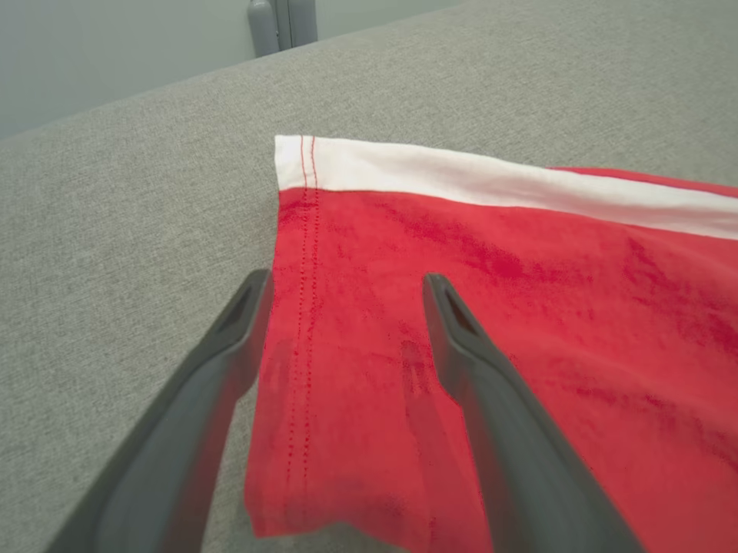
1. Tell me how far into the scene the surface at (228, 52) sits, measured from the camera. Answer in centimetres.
The depth is 57.2 centimetres.
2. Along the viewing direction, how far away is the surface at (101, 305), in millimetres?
That's 159 millimetres.
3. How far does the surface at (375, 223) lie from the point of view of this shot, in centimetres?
The camera is 18.1 centimetres from the surface at (375, 223).
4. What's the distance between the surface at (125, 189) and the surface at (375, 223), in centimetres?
I'd say 13.8 centimetres.
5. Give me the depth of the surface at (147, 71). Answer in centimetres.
That's 52.6 centimetres.
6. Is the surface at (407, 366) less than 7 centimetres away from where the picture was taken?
No.
